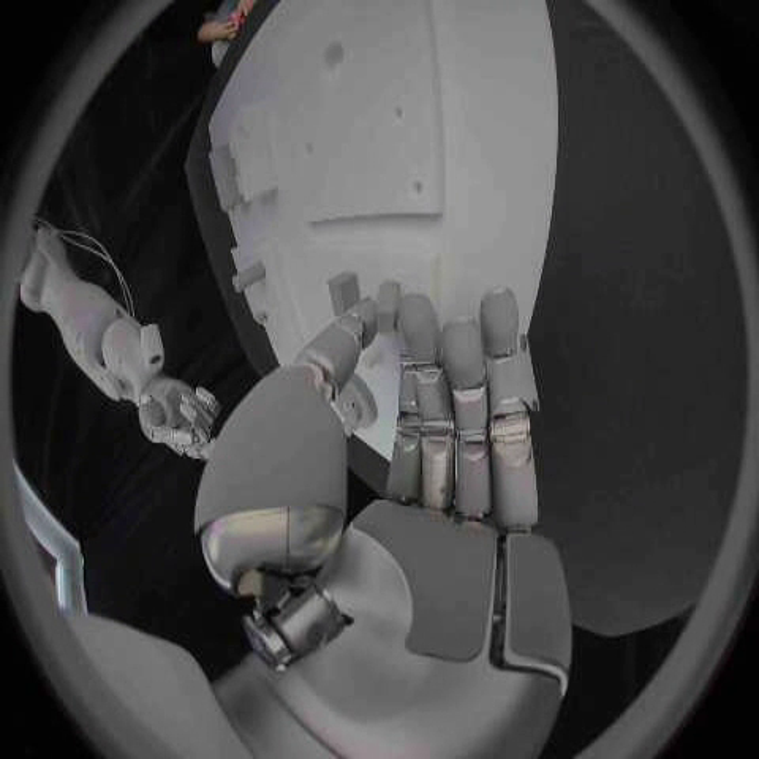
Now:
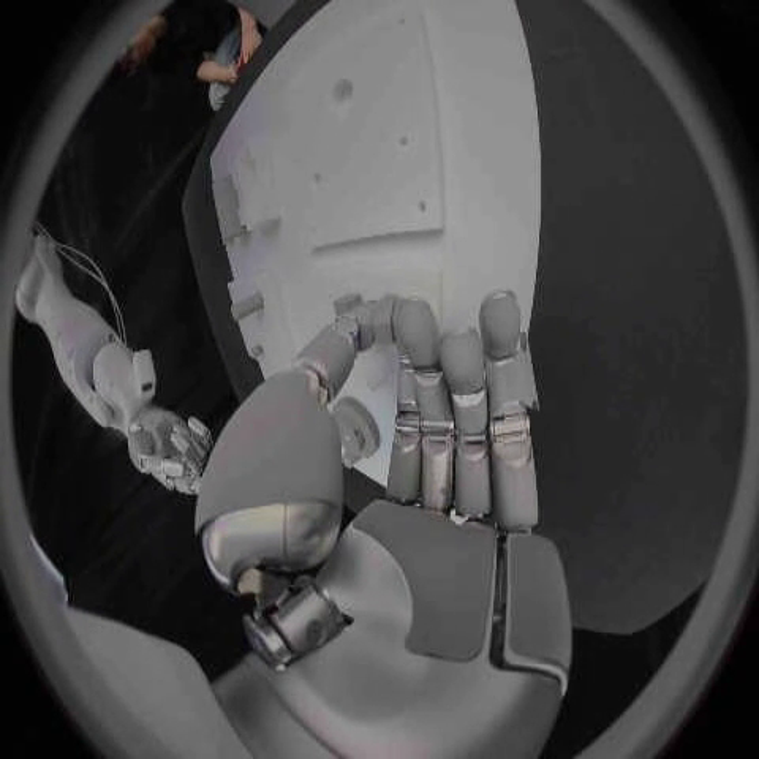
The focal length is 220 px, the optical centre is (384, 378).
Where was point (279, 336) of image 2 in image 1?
[281, 305]
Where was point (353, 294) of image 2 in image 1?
[350, 273]
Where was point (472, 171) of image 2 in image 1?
[476, 150]
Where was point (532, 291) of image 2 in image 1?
[535, 289]
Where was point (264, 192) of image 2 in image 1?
[261, 163]
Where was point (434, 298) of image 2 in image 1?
[430, 284]
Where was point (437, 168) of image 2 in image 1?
[436, 145]
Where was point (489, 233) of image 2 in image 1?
[492, 221]
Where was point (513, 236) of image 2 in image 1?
[518, 227]
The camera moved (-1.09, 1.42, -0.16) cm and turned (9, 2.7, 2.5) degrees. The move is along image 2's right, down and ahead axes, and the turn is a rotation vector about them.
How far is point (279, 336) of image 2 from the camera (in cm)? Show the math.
Match in image 1: (281, 305)
Lens distortion: too large to triangulate
Depth ≈ 24.6 cm
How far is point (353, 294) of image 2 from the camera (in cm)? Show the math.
Match in image 1: (350, 273)
Lens distortion: too large to triangulate
Depth ≈ 15.2 cm
